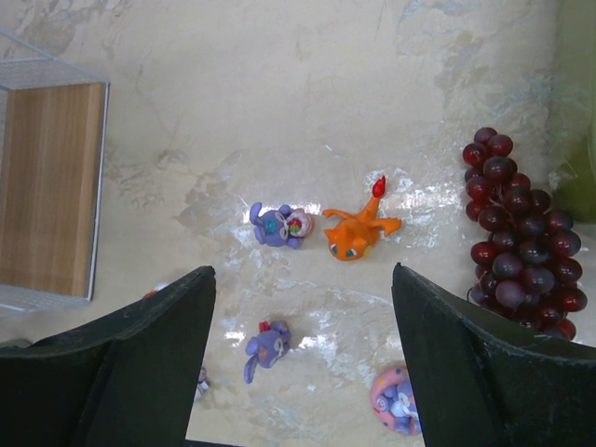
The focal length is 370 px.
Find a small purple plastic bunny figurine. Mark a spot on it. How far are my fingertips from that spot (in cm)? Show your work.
Where the fingertips would meet: at (301, 273), depth ≈ 14.9 cm
Small purple plastic bunny figurine: at (270, 345), depth ≈ 35.2 cm
Ahead = object depth - fingertip depth = 35.2 - 14.9 = 20.3 cm
Right of the fingertips ≈ -3.2 cm
Down from the fingertips ≈ 9.4 cm
Straight-line distance = √(ahead² + right² + down²) = √(20.3² + (-3.2)² + 9.4²) = 22.6 cm
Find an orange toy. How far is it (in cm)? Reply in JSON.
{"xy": [352, 237], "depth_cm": 31.6}
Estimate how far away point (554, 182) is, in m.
0.292
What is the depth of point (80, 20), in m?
0.520
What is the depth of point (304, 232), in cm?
37.4
